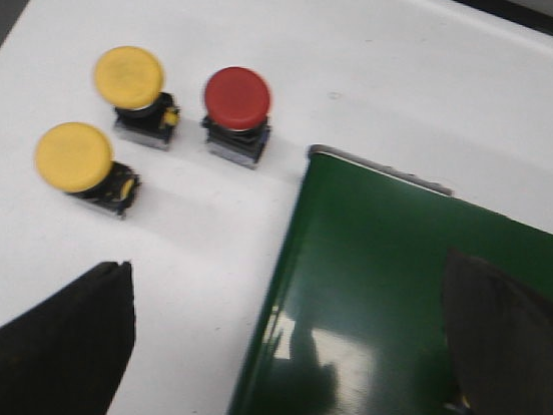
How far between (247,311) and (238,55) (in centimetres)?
18.4

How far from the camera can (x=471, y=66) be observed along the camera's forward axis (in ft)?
1.216

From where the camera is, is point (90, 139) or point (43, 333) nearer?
point (43, 333)

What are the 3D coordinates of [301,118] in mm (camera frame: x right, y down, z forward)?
(18, -64, 350)

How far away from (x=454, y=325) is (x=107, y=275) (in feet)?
0.244

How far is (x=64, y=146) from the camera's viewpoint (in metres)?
0.258

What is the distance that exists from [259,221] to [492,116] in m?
0.190

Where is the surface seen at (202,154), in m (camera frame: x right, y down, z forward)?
(-0.051, -0.037, 0.340)

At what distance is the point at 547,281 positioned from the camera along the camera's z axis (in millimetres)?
261

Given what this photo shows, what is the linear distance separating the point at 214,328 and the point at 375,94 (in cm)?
19.9

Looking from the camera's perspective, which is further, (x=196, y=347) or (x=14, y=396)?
(x=196, y=347)

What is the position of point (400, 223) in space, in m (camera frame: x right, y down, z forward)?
(0.067, 0.008, 0.264)

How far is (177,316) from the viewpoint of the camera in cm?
31.1

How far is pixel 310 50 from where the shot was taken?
0.365 metres

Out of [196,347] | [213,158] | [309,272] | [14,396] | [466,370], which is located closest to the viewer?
[14,396]

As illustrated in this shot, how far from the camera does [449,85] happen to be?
1.196ft

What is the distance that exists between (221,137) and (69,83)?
0.126 metres

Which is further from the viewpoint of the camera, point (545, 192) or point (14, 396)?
point (545, 192)

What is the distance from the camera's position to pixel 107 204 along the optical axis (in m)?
0.292

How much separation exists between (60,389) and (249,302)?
23.6 centimetres

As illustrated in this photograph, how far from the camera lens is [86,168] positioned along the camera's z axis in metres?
0.256

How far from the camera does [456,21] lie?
0.381m

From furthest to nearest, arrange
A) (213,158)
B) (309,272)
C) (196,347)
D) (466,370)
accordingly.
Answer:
(213,158) > (196,347) > (309,272) > (466,370)
